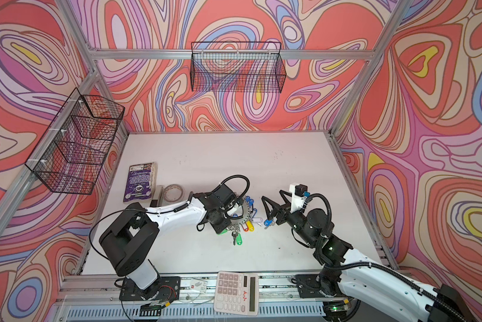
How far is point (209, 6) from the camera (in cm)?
81.7
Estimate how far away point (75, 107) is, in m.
0.785
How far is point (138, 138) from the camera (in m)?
1.251
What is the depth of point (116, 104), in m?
0.859
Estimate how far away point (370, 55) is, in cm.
93.5
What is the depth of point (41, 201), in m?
0.683
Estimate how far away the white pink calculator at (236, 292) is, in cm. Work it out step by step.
Edge pixels: (213, 291), (258, 294)
Physical size: about 15.0 cm
Size in the image = sqrt((258 - 213)^2 + (294 - 291)^2) = 45 px
Focal length: about 220 px
Distance = focal length * physical size / size in the image = 220 * 15.0 / 45 = 73.3 cm
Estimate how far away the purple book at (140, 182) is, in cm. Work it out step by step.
Edge pixels: (126, 181), (155, 183)
Physical size: about 14.0 cm
Size in the image = sqrt((155 - 126)^2 + (183 - 181)^2) = 29 px
Distance = focal length * physical size / size in the image = 220 * 14.0 / 29 = 106.2 cm
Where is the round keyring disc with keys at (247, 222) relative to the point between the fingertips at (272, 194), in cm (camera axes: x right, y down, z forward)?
-7.3, 13.9, 11.6
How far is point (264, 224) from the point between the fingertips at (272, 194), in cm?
18.9
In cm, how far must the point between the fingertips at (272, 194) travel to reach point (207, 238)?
31.5
